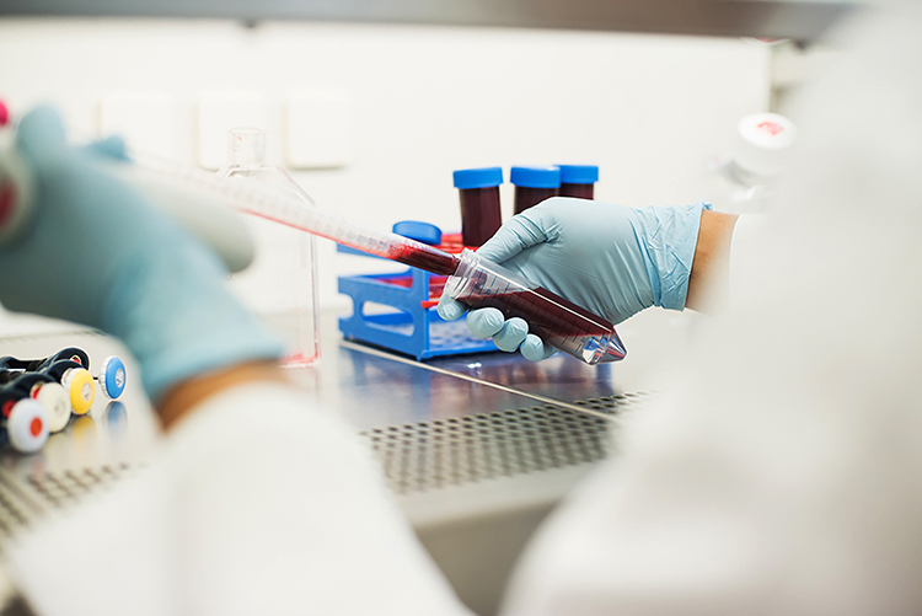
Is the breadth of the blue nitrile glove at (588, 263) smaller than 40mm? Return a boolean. false
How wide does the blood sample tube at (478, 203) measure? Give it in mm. 29
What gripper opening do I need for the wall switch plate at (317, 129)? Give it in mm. 75
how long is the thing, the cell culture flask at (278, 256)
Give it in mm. 189
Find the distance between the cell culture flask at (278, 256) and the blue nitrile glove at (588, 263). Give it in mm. 243
